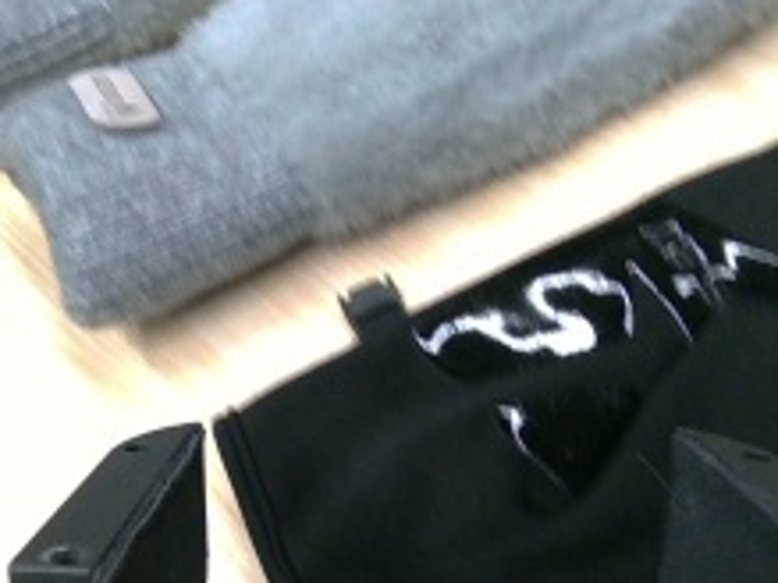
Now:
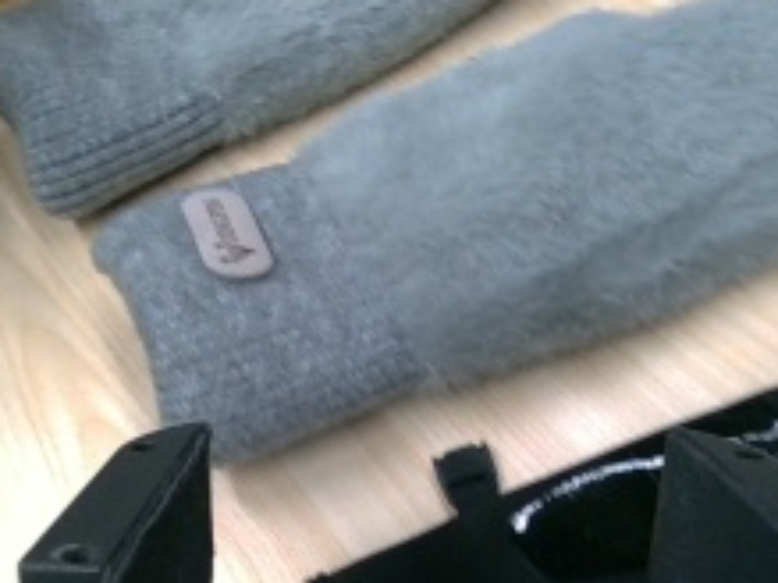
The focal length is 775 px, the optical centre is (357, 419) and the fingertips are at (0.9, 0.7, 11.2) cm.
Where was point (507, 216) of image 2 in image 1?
[384, 46]
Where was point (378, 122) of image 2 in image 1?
[258, 0]
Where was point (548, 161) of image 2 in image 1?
out of view
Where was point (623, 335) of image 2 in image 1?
[515, 169]
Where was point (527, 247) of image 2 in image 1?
[406, 70]
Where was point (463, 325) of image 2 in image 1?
[351, 151]
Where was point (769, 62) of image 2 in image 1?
out of view
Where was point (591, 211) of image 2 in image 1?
[465, 36]
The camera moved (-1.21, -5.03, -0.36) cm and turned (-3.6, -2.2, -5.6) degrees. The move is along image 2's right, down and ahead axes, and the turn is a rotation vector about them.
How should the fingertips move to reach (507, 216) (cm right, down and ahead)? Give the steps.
Same point in image 1: (384, 46)
Lens distortion: small
Corrected for the turn = (384, 46) rotated by (3.6, 2.2, 5.6) degrees = (455, -11)
Parallax in y = -11 − 216 = -227 px
Pixels from centre = -11 − 419 = -430 px
Depth = (focal length × move down − pixels from centre × move ahead) ÷ parallax = (775 × (-5.03) − (-430) × (-0.36)) ÷ (-227) = (-3898.25 − 154.8) ÷ (-227) = -4053.05 ÷ (-227) = 17.9 cm
Right of the camera = (x − centre x) × depth ÷ focal length = (507 − 357) × 17.9 ÷ 775 = 3.5 cm
Down from the camera = (y − centre y) × depth ÷ focal length = (216 − 419) × 17.9 ÷ 775 = -4.7 cm
From the fingertips = (right, down, depth) − fingertips = (3.5, -4.7, 17.9) − (0.9, 0.7, 11.2) = (2.6, -5.4, 6.7) cm
Would closing now pinch that exact spot? no
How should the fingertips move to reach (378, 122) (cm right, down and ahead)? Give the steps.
Same point in image 1: (258, 0)
Lens distortion: small
Corrected for the turn = (258, 0) rotated by (3.6, 2.2, 5.6) degrees = (330, -70)
Parallax in y = -70 − 122 = -192 px
Pixels from centre = -70 − 419 = -489 px
Depth = (focal length × move down − pixels from centre × move ahead) ÷ parallax = (775 × (-5.03) − (-489) × (-0.36)) ÷ (-192) = (-3898.25 − 176.04) ÷ (-192) = -4074.29 ÷ (-192) = 21.2 cm
Right of the camera = (x − centre x) × depth ÷ focal length = (378 − 357) × 21.2 ÷ 775 = 0.6 cm
Down from the camera = (y − centre y) × depth ÷ focal length = (122 − 419) × 21.2 ÷ 775 = -8.1 cm
From the fingertips = (right, down, depth) − fingertips = (0.6, -8.1, 21.2) − (0.9, 0.7, 11.2) = (-0.3, -8.8, 10.0) cm
Would closing now pinch that exact spot? no
